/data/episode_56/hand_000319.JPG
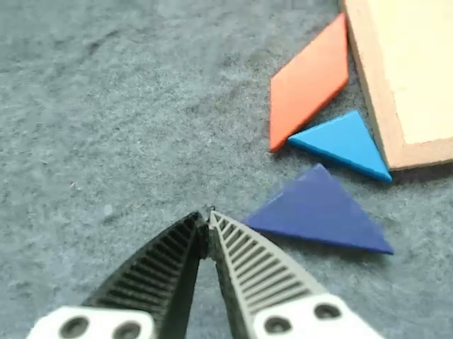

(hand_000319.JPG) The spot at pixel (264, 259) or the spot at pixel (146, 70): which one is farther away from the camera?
The spot at pixel (146, 70).

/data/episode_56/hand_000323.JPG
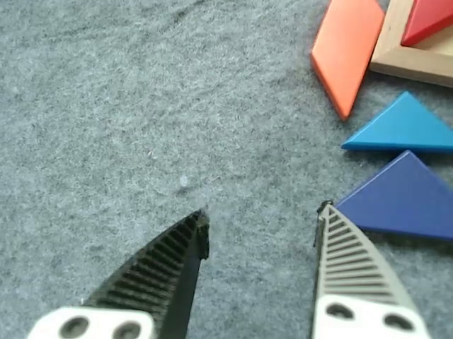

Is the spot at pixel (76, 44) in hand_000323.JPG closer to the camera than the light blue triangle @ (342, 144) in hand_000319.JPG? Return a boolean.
False

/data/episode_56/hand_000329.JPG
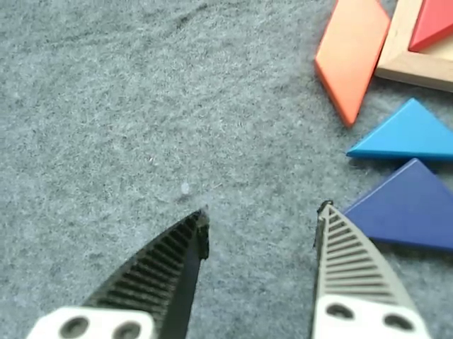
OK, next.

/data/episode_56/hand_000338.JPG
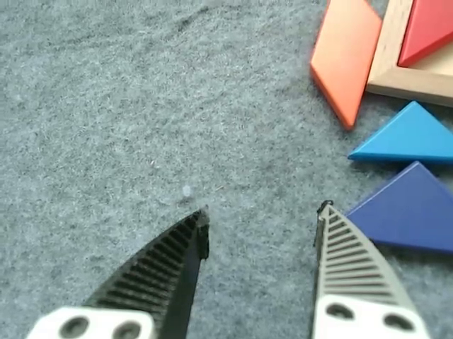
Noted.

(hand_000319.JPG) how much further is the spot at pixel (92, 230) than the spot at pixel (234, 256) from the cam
~2.5 inches.

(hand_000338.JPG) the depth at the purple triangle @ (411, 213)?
~4.8 inches.

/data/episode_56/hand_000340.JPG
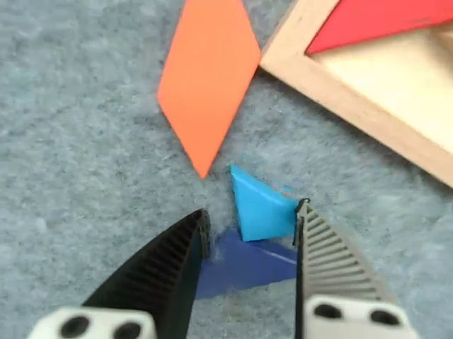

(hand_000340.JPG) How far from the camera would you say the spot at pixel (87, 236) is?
~5.7 inches.

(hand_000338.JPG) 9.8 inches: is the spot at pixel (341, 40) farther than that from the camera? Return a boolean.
False

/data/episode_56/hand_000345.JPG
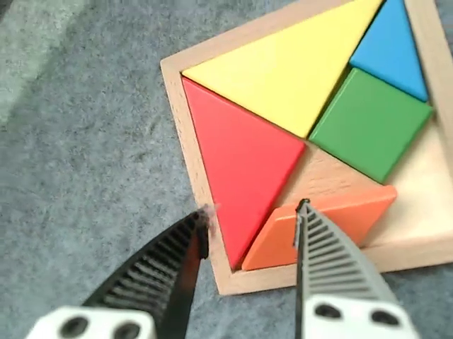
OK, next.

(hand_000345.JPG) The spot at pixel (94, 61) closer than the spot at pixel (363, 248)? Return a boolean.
False

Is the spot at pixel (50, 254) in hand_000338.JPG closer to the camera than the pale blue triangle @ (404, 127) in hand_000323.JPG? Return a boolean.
False

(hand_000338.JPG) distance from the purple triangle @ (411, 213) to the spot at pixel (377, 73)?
~2.3 inches.

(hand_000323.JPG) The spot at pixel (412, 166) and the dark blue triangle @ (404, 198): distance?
~0.5 inches.

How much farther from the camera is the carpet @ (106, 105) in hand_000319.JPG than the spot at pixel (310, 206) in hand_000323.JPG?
1.2 inches.

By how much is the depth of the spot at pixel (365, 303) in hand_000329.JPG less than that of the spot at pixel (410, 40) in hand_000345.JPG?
2.2 inches.

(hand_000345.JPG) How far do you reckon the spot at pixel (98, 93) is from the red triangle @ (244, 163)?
~3.9 inches.

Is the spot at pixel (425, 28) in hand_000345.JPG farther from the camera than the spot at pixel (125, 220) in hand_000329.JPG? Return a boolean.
False

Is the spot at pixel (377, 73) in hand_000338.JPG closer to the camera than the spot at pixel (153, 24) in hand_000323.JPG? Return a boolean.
True

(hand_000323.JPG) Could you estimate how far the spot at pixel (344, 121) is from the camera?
~5.7 inches.

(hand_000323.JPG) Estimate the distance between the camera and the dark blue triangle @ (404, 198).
~5.0 inches.

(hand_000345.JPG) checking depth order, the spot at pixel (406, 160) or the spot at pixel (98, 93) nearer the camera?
The spot at pixel (406, 160).

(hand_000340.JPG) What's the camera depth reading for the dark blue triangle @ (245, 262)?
~5.4 inches.

